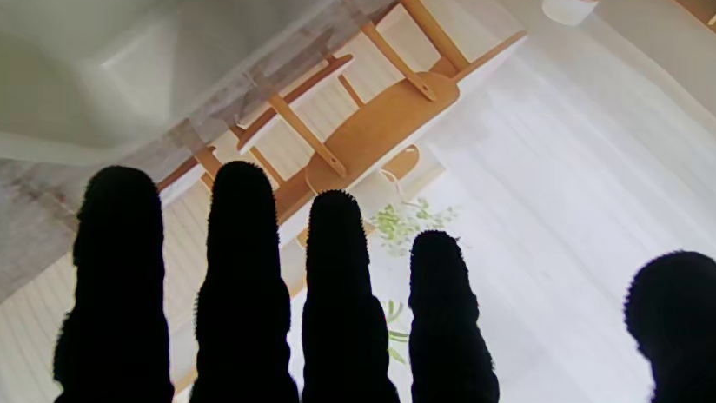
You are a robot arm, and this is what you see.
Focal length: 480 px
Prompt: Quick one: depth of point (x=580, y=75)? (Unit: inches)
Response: 18.1 in.

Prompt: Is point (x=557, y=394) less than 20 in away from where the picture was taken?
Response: Yes.

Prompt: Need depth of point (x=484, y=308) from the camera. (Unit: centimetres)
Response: 42.6 cm.

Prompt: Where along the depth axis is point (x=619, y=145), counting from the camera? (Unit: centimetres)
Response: 44.0 cm.

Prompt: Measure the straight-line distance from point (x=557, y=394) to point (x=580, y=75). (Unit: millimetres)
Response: 296 mm.

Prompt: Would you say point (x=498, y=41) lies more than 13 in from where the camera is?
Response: Yes.

